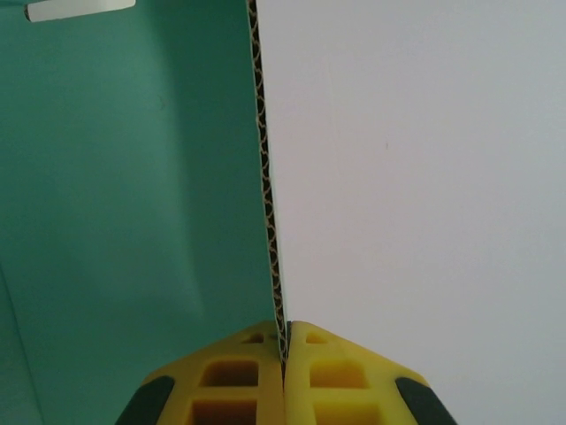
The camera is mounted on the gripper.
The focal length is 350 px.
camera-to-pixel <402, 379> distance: 6 centimetres
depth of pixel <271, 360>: 7 centimetres
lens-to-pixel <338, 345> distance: 8 centimetres
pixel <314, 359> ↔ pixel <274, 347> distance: 1 centimetre
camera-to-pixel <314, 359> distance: 7 centimetres
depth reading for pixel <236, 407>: 6 centimetres
